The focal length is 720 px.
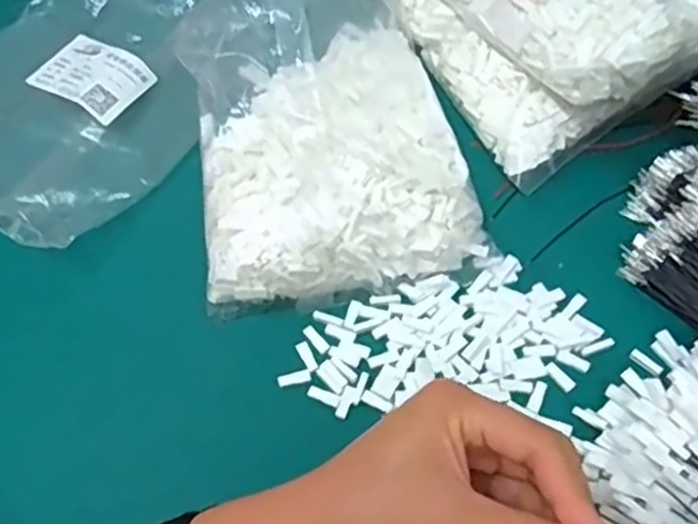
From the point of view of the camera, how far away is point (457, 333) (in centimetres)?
44.3

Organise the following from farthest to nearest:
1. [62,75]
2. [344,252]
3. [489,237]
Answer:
[62,75], [489,237], [344,252]

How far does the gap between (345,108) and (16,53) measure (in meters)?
0.259

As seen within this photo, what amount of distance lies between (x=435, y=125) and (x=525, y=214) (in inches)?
3.42

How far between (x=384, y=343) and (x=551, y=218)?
0.491 ft

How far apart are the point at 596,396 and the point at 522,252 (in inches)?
4.11

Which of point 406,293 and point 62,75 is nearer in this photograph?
point 406,293

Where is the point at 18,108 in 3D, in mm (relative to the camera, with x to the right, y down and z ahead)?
(-237, -110, 516)

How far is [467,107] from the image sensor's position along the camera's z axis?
0.513 meters

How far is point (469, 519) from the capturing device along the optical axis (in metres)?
0.270

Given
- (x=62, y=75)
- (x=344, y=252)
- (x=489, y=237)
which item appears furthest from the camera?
(x=62, y=75)

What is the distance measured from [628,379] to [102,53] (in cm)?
43.1

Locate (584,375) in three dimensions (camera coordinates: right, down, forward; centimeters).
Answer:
(14.1, 6.8, 43.2)

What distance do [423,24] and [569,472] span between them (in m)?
0.364

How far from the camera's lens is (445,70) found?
527 mm

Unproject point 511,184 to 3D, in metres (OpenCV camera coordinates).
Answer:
(0.110, -0.052, 0.490)

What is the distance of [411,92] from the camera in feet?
1.612

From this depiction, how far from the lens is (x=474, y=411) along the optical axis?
290 mm

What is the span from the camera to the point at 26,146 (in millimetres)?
502

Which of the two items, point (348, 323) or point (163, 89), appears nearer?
point (348, 323)

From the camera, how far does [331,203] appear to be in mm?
438

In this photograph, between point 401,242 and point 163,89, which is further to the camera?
point 163,89

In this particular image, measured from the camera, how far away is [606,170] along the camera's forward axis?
51.3 cm
